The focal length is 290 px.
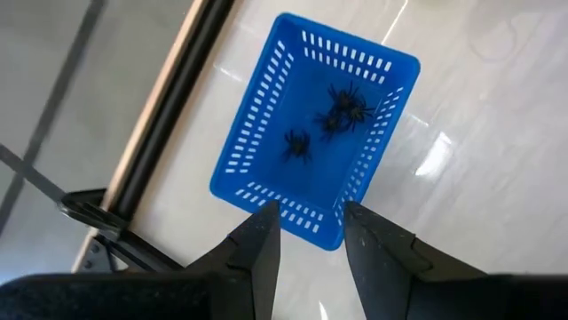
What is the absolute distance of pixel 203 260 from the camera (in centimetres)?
6.3

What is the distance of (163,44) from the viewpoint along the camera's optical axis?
124.1cm

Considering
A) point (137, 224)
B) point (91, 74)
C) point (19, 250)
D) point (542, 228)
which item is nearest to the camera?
point (542, 228)

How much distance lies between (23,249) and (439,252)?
6.456ft

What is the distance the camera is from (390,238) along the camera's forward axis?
2.93 inches

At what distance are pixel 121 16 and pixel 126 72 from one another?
26.1 cm

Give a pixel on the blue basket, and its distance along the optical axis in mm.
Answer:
(310, 133), 269 mm

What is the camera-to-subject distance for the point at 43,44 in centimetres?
139.4

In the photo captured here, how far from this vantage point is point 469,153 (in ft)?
0.81

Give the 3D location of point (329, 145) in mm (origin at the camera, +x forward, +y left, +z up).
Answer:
(265, -40, 16)

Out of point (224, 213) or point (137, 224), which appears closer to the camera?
point (224, 213)

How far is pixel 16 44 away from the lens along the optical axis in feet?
4.68

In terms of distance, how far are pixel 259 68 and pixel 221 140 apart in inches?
3.92

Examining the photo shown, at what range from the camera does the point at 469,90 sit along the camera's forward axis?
0.800 ft

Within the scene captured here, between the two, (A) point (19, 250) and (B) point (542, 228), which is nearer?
(B) point (542, 228)

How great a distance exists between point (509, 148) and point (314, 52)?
0.602 ft

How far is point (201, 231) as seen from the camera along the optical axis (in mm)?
300

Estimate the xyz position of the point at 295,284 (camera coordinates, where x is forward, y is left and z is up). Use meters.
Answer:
(0.281, -0.008, -0.119)
